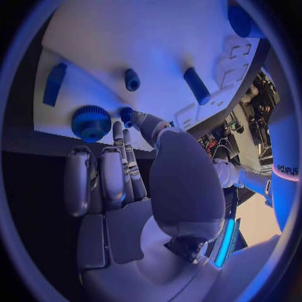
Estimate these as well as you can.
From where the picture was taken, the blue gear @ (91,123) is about 9.5 centimetres away.
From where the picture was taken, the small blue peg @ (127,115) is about 11.7 centimetres away.
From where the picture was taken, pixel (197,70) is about 8.2 centimetres away.
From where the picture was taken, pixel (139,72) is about 6.9 centimetres away.
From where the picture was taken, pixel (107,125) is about 11.6 centimetres away.
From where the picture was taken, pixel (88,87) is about 6.5 centimetres away.
